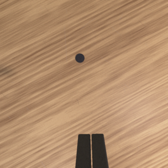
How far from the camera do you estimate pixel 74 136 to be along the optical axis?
0.995 feet

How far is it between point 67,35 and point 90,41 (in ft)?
0.16

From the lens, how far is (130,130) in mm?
303

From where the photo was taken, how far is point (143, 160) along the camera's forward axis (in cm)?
30.4

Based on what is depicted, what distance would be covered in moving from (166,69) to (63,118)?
24.2 centimetres

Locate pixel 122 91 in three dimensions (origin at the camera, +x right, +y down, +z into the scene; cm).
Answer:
(8.2, 1.6, 30.2)

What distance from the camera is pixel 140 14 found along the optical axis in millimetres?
301

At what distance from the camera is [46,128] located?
303 mm

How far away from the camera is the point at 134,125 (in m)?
0.30

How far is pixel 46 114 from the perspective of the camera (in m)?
0.30

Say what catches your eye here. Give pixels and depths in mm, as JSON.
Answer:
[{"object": "coin", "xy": [79, 57], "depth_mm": 300}]

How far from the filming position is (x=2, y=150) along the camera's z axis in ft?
0.99

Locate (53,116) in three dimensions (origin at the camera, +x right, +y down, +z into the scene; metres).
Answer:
(-0.066, 0.069, 0.303)

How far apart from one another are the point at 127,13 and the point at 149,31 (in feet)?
0.20
